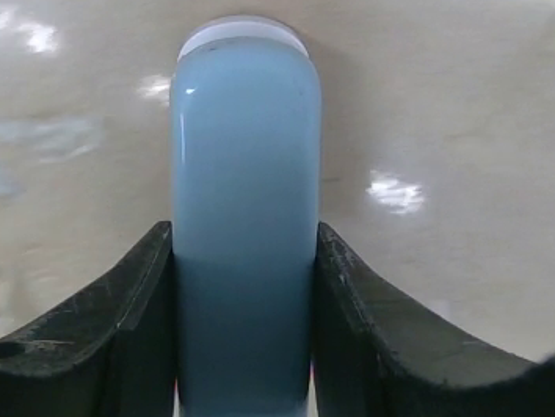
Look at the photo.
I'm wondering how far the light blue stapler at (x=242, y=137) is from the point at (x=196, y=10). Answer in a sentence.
The direct distance between the point at (x=196, y=10) and the light blue stapler at (x=242, y=137) works out to 4.3 cm.

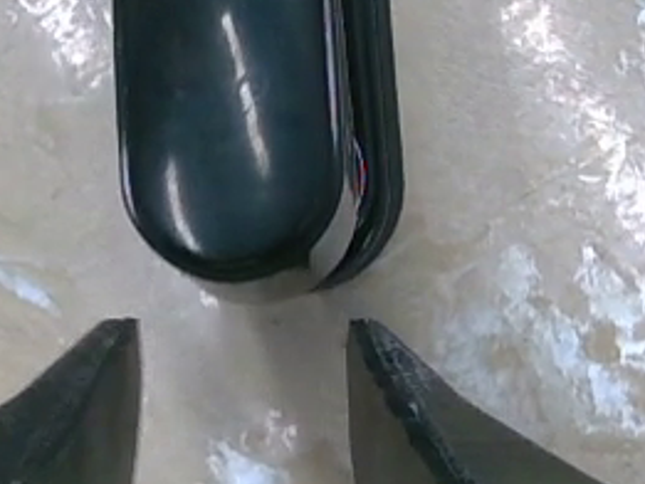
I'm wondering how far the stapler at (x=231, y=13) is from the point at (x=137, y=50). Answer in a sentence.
The direct distance between the point at (x=137, y=50) and the stapler at (x=231, y=13) works out to 1.3 cm.

